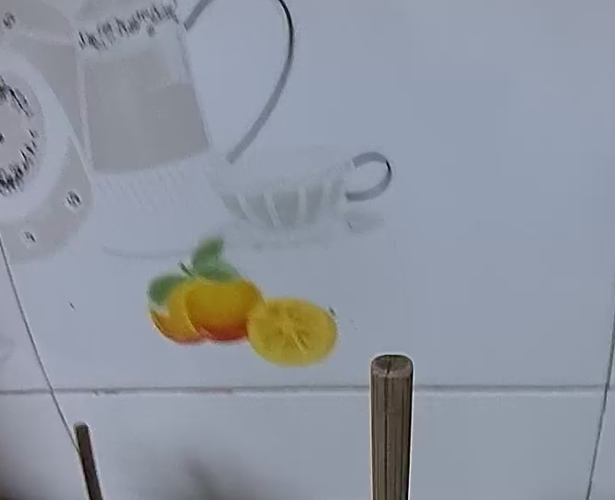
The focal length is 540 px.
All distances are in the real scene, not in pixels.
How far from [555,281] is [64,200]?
24.8cm

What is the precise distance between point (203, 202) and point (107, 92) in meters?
0.076

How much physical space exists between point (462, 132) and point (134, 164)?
5.97 inches

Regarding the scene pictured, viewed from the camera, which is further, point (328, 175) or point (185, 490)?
point (185, 490)

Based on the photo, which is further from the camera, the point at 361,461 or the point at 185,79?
the point at 361,461

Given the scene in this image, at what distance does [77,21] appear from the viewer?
0.785 feet

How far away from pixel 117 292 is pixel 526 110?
21.9cm

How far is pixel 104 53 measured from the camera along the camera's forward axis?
0.793 feet

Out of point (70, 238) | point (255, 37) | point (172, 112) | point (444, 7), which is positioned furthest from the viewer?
point (70, 238)

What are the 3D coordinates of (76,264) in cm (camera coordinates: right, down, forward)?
(-12.9, 0.2, 28.5)

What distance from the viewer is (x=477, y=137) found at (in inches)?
8.40

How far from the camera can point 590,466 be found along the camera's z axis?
24.4cm

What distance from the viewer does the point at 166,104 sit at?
0.243m

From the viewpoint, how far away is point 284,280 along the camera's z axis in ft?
0.842

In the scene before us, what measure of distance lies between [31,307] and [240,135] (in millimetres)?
173

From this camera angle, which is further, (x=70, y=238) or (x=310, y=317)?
(x=70, y=238)

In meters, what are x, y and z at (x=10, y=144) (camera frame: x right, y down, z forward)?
(-0.166, -0.069, 0.271)

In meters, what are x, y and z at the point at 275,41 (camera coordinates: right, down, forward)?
(-0.016, -0.091, 0.222)

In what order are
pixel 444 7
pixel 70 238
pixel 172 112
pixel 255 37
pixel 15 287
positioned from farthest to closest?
pixel 15 287 → pixel 70 238 → pixel 172 112 → pixel 255 37 → pixel 444 7

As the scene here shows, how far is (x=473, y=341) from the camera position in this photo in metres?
0.241

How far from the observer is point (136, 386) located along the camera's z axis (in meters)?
0.303

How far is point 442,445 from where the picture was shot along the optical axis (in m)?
0.264
